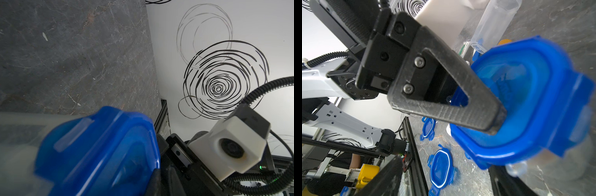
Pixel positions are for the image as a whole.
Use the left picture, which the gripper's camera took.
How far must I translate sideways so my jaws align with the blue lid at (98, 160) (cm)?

left by 3.1

